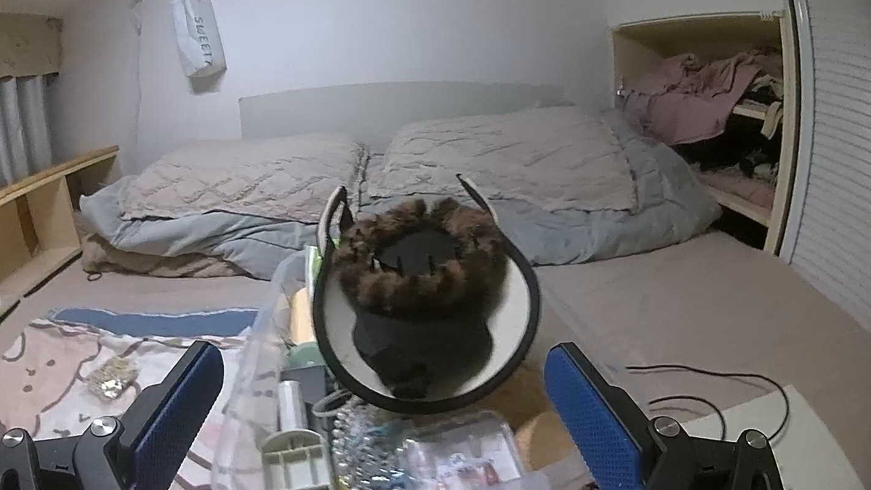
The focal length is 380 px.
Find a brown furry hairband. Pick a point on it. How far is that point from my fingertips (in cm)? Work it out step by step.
Where the fingertips would meet: pixel (390, 341), depth ≈ 12.9 cm
Brown furry hairband: pixel (469, 280), depth ≈ 25.2 cm
Ahead = object depth − fingertip depth = 25.2 − 12.9 = 12.3 cm
Right of the fingertips ≈ 5.4 cm
Down from the fingertips ≈ -0.7 cm
Total distance = √(ahead² + right² + down²) = √(12.3² + 5.4² + (-0.7)²) = 13.5 cm
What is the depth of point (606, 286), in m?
0.634
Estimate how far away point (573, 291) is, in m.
0.639
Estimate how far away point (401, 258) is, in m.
0.298
